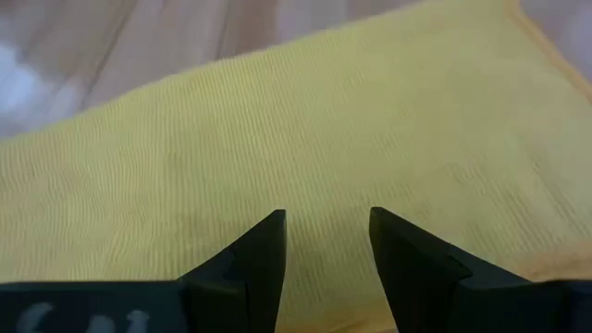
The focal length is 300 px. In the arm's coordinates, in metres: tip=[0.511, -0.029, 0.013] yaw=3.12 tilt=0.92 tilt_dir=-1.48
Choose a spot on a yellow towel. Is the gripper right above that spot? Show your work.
Yellow towel: at (326, 176)
Spot straight below the gripper: (328, 231)
Error right in the image ≈ 0.001 m
Error up in the image ≈ 0.025 m
Image right, in the arm's axes = (cos(yaw), sin(yaw)) = (cos(3.12), sin(3.12)) = (-1.000, 0.022)
Image up, in the arm's axes = (-sin(yaw), cos(yaw)) = (-0.022, -1.000)
Move = error right × image right + error up × image up = 0.001 × (-1.000, 0.022) + 0.025 × (-0.022, -1.000) = (-0.002, -0.025) m
Target = tip + move = (0.511, -0.029) + (-0.002, -0.025) = (0.509, -0.054) m
Distance to move = √((-0.002)² + (-0.025)²) = 0.025 m
Lined up (within 0.02 m)? 0.025 ≥ 0.02, so no
